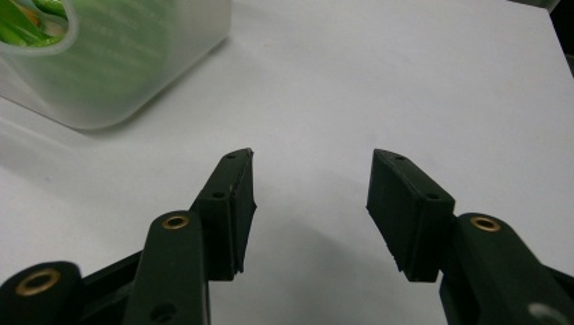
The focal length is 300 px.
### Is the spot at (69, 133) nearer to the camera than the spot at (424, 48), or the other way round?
the spot at (69, 133)

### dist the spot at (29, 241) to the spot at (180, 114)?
3.3 in

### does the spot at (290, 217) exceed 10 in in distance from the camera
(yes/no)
no

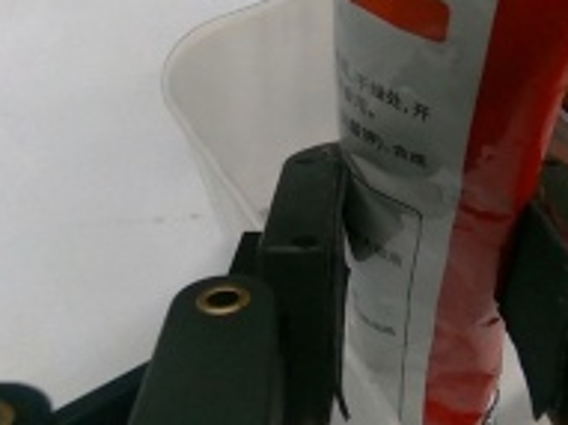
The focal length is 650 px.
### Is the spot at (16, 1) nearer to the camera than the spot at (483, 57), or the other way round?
the spot at (483, 57)

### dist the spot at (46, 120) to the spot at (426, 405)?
8.7 in

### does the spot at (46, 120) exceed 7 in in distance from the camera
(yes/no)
yes

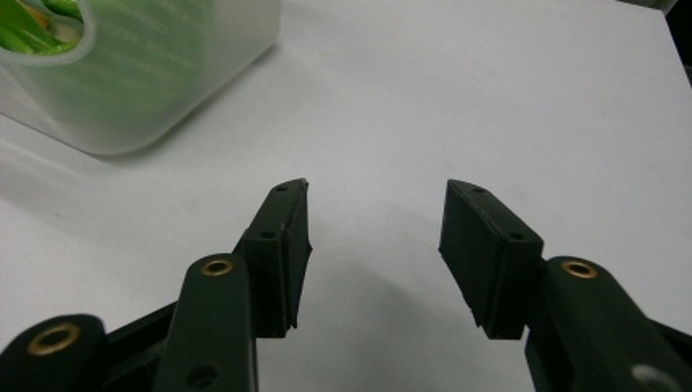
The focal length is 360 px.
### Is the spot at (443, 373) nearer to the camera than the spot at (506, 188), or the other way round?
the spot at (443, 373)

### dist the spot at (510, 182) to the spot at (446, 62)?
3.8 in

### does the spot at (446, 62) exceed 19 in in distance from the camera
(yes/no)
no

